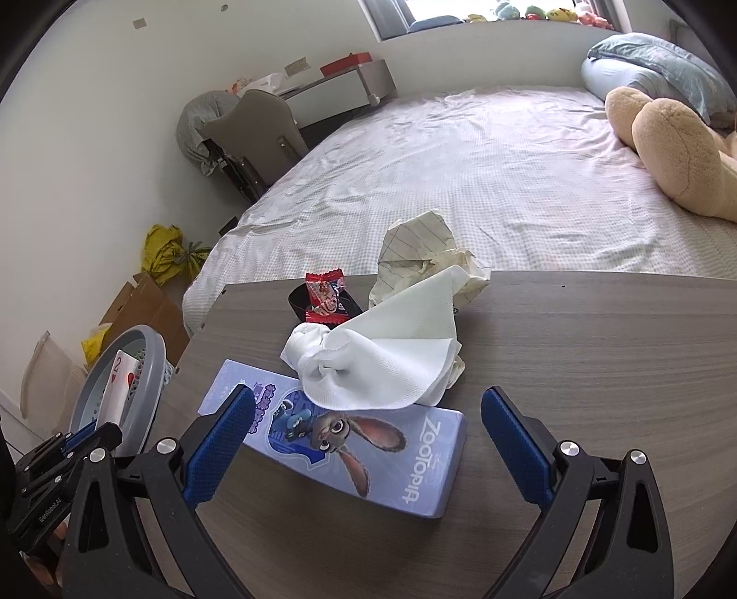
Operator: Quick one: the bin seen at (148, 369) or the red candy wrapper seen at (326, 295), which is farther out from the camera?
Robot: the bin
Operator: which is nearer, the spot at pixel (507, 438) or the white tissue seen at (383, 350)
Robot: the spot at pixel (507, 438)
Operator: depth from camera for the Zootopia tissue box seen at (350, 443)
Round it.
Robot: ~11 centimeters
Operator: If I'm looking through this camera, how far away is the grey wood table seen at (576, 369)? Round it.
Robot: ~12 centimeters
